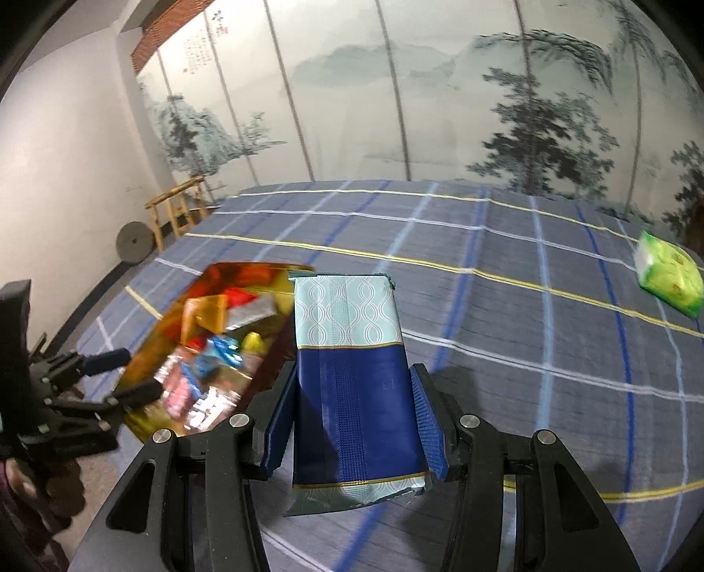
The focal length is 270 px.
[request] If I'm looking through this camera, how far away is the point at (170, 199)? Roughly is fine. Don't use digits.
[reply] One hundred eighteen centimetres.
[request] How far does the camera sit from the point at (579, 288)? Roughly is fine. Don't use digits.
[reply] Twenty-four centimetres.
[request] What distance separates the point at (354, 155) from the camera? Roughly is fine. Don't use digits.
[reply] One hundred seven centimetres.
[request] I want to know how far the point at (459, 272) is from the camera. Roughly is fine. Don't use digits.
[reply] Thirty centimetres.
